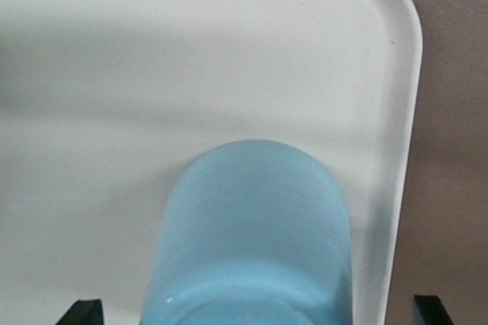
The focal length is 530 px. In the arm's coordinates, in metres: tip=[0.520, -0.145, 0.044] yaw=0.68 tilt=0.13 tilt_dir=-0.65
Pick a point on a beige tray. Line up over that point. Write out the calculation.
Beige tray: pixel (128, 49)
Spot straight below the gripper: (260, 308)
Error right in the image ~ -0.048 m
Error up in the image ~ 0.077 m
Image right, in the arm's axes = (cos(yaw), sin(yaw)) = (cos(0.68), sin(0.68)) = (0.778, 0.629)
Image up, in the arm's axes = (-sin(yaw), cos(yaw)) = (-0.629, 0.778)
Move = error right * image right + error up * image up = -0.048 * (0.778, 0.629) + 0.077 * (-0.629, 0.778) = (-0.086, 0.030) m
Target = tip + move = (0.520, -0.145) + (-0.086, 0.030) = (0.434, -0.115) m
Length of the move = sqrt((-0.086)**2 + 0.030**2) = 0.091 m
Lined up before the move (within 0.02 m)? 0.091 >= 0.02, so no
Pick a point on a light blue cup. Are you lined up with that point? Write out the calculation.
Light blue cup: pixel (250, 299)
Spot straight below the gripper: (260, 308)
Error right in the image ~ 0.000 m
Error up in the image ~ 0.027 m
Image right, in the arm's axes = (cos(yaw), sin(yaw)) = (cos(0.68), sin(0.68)) = (0.778, 0.629)
Image up, in the arm's axes = (-sin(yaw), cos(yaw)) = (-0.629, 0.778)
Move = error right * image right + error up * image up = 0.000 * (0.778, 0.629) + 0.027 * (-0.629, 0.778) = (-0.017, 0.021) m
Target = tip + move = (0.520, -0.145) + (-0.017, 0.021) = (0.503, -0.124) m
Length of the move = sqrt((-0.017)**2 + 0.021**2) = 0.027 m
Lined up (within 0.02 m)? 0.027 >= 0.02, so no
